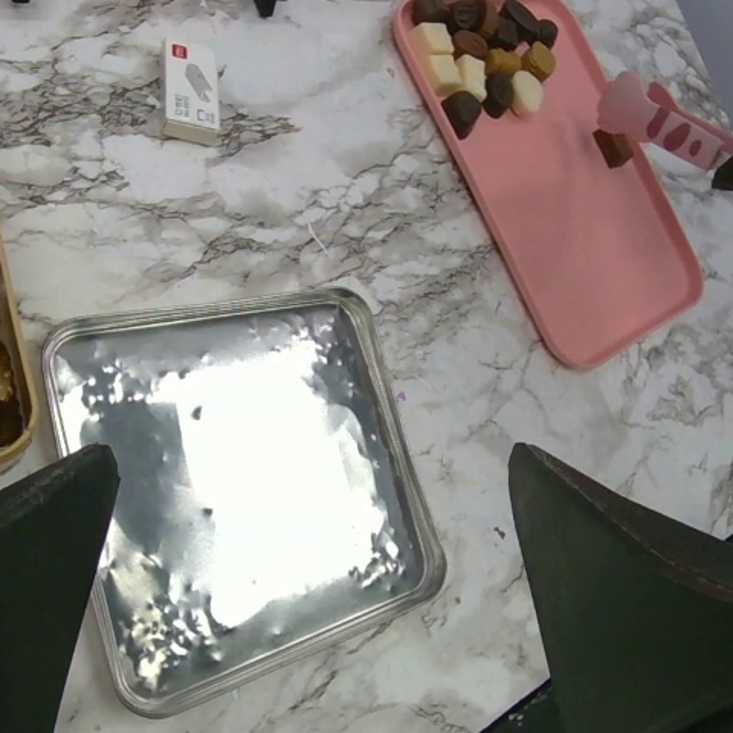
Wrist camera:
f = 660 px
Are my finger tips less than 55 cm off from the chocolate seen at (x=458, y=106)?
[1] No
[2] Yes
2

